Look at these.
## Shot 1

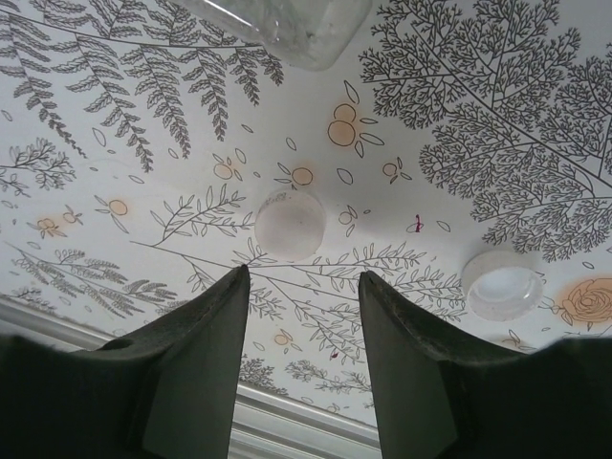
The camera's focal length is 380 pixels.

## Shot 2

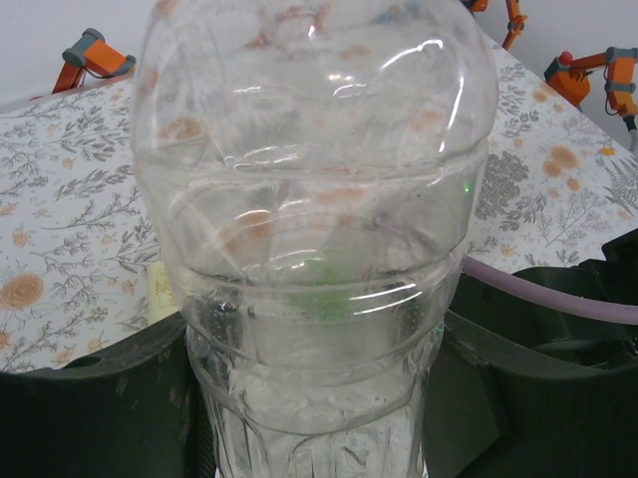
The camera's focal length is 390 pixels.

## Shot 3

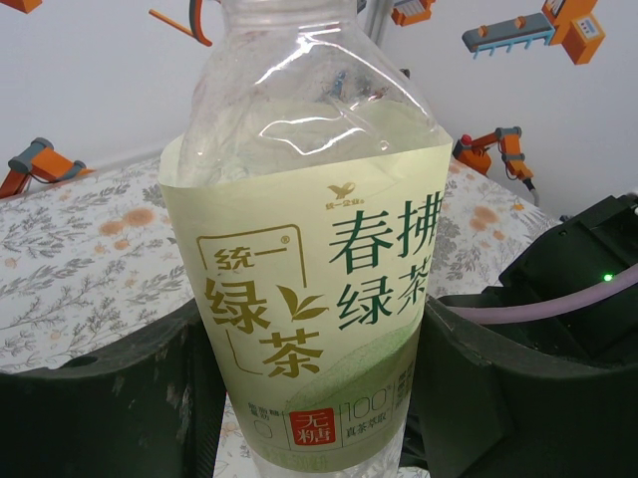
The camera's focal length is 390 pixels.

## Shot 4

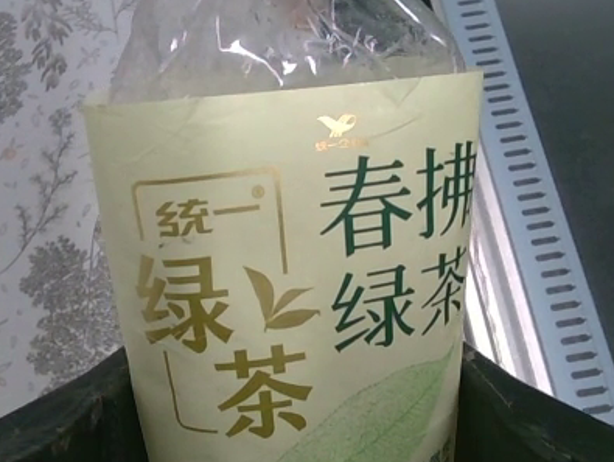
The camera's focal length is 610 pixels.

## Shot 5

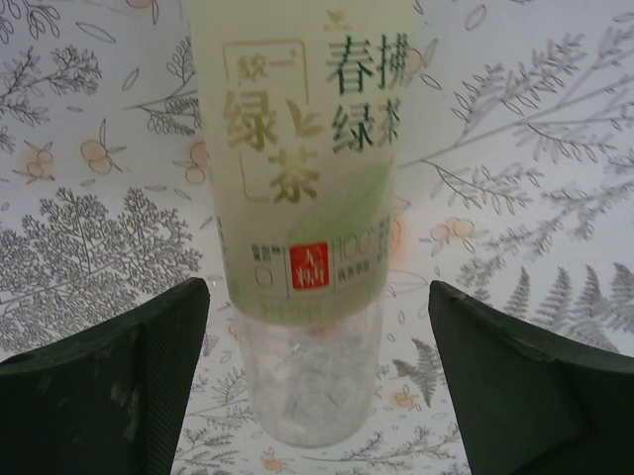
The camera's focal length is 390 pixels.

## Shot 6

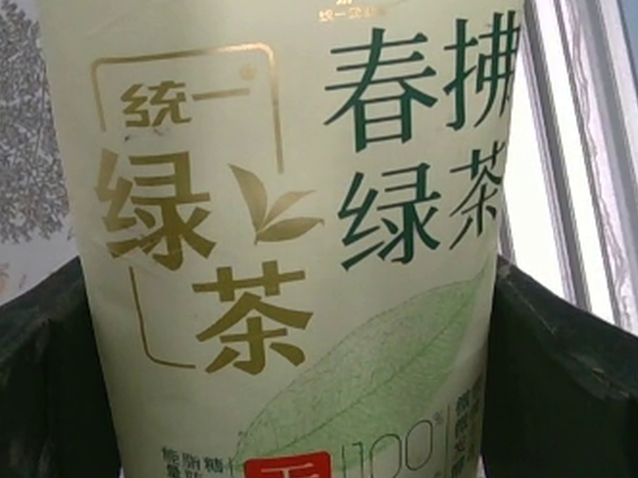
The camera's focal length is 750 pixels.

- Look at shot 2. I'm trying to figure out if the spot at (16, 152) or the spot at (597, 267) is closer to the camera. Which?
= spot at (597, 267)
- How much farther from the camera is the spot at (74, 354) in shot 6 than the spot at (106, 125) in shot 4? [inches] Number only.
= 0.9
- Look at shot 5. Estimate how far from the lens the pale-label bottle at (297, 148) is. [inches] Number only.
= 4.1
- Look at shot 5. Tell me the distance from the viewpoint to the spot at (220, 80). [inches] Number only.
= 3.8
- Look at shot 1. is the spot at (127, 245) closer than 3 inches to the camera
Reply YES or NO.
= NO.
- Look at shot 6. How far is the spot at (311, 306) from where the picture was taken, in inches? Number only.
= 3.7
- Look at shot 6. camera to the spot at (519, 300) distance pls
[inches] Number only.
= 4.3
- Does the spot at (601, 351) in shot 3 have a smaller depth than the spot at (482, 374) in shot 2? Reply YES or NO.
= NO.
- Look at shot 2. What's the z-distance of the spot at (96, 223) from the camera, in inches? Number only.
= 18.4
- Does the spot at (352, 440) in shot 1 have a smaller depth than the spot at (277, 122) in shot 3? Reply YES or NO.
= NO.
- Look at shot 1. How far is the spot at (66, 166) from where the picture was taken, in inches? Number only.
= 6.6
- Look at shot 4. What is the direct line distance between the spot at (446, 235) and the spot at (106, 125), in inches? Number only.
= 2.1
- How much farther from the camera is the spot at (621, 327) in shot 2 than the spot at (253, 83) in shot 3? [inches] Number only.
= 3.8
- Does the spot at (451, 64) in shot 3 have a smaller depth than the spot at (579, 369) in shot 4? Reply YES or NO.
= NO.
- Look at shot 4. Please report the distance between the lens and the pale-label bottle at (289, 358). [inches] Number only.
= 3.5
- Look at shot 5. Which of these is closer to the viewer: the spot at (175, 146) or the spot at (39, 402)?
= spot at (39, 402)
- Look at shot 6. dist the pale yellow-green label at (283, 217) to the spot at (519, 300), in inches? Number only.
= 1.6
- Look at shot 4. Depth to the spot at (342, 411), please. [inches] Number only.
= 3.7
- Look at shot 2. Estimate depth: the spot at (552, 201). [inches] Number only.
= 22.6
